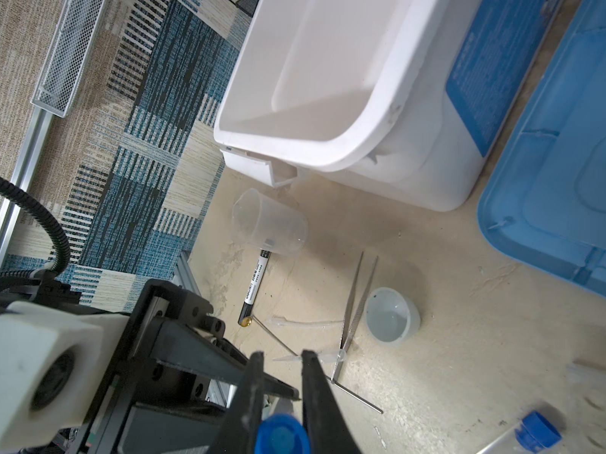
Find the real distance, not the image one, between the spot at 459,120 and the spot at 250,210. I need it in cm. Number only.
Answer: 25.8
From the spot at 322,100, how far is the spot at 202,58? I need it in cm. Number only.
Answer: 49.7
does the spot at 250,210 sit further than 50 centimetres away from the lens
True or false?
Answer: False.
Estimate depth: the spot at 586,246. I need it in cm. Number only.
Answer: 18.3
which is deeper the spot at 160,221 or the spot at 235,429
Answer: spot at 160,221
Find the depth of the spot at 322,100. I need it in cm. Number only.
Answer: 34.3
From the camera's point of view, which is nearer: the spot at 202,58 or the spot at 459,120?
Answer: spot at 459,120
